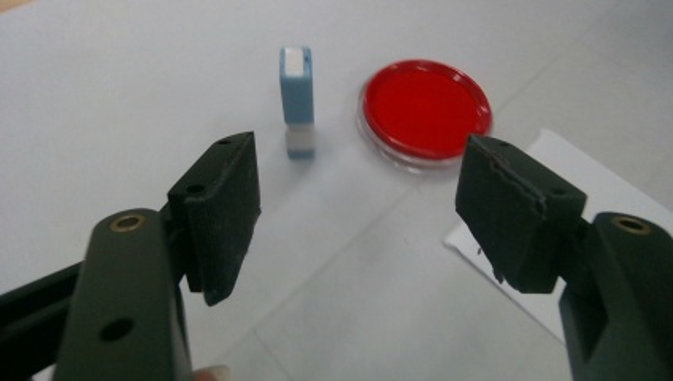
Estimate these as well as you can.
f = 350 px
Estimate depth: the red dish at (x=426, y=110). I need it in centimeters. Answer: The red dish at (x=426, y=110) appears at a camera distance of 20.3 centimeters.
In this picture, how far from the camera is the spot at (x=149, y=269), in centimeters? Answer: Relative to the camera, the spot at (x=149, y=269) sits at a depth of 6.1 centimeters.
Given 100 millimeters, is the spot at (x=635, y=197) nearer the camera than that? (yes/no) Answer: no
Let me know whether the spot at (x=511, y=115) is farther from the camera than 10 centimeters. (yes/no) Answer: yes
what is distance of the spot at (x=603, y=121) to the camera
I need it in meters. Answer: The spot at (x=603, y=121) appears at a camera distance of 0.222 meters.
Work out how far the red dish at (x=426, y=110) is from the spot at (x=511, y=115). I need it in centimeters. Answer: Going straight from the red dish at (x=426, y=110) to the spot at (x=511, y=115) covers 6.2 centimeters.
